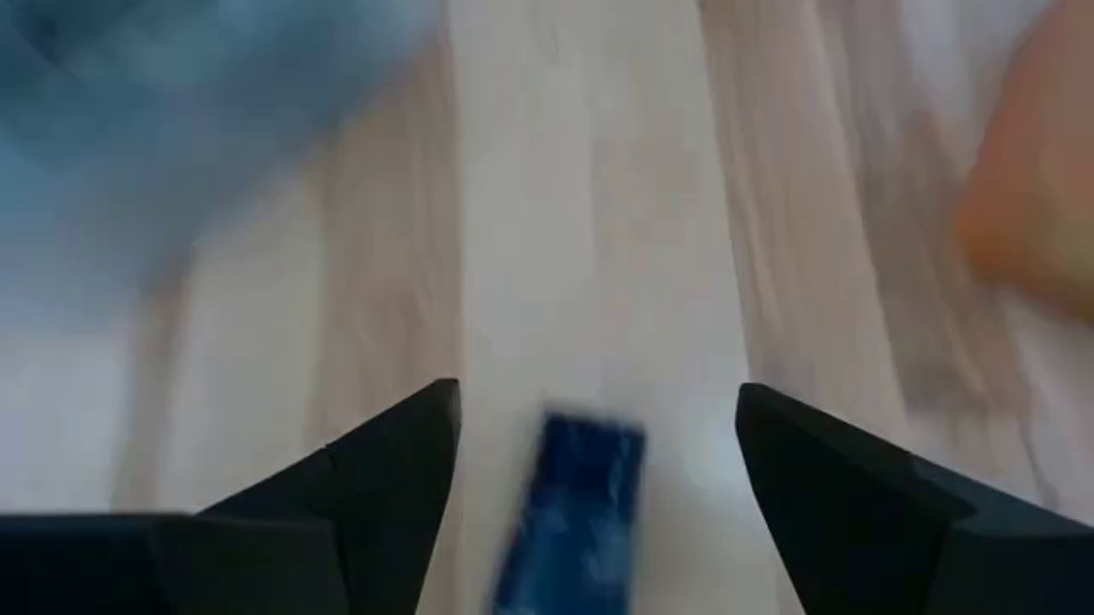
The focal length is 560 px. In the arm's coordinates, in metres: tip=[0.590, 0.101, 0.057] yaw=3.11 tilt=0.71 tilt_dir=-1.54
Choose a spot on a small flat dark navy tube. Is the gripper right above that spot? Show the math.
Small flat dark navy tube: at (582, 496)
Going straight down, the gripper lands at: (594, 430)
Gap right in the image ~ -0.003 m
Gap up in the image ~ -0.016 m
Image right, in the arm's axes = (cos(yaw), sin(yaw)) = (cos(3.11), sin(3.11)) = (-1.000, 0.032)
Image up, in the arm's axes = (-sin(yaw), cos(yaw)) = (-0.032, -1.000)
Move = gap right * image right + gap up * image up = -0.003 * (-1.000, 0.032) + (-0.016) * (-0.032, -1.000) = (0.004, 0.016) m
New position = tip + move = (0.590, 0.101) + (0.004, 0.016) = (0.594, 0.117) m
Length of the move = sqrt(0.004**2 + 0.016**2) = 0.016 m
Lined up (within 0.02 m)? 0.016 < 0.02, so yes
